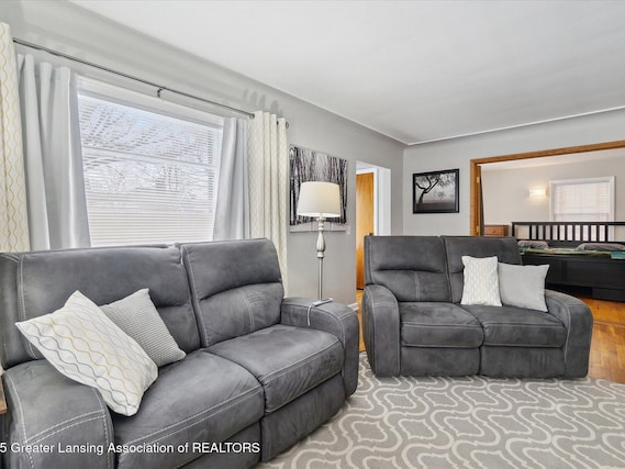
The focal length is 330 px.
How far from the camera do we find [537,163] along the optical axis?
6.72 m

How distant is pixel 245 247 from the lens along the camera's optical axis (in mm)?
2295

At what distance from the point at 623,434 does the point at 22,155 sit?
3.52 metres

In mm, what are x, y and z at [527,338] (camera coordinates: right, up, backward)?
(1523, -736, -2267)

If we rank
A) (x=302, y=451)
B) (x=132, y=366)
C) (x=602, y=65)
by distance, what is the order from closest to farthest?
(x=132, y=366) < (x=302, y=451) < (x=602, y=65)

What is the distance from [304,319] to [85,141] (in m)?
1.77

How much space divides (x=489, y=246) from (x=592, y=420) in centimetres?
147

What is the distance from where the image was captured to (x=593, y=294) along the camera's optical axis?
4.87 metres

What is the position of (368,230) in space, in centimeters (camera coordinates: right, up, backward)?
(95, 8, -554)

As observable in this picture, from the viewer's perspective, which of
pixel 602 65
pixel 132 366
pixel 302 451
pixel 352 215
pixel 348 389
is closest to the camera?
pixel 132 366

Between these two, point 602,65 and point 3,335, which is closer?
point 3,335

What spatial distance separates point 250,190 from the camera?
9.65ft

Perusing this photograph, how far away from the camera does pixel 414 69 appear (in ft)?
8.74

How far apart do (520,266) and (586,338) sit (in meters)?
0.70

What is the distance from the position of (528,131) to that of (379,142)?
1.91m

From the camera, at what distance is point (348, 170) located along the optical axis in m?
4.11

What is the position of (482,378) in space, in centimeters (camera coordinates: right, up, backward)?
(126, -106, -239)

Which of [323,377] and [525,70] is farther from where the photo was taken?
[525,70]

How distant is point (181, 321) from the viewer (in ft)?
6.06

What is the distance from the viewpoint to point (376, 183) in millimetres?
5165

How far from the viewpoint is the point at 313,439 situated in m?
1.75

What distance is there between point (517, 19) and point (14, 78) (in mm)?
2838

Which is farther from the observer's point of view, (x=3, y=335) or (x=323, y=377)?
(x=323, y=377)
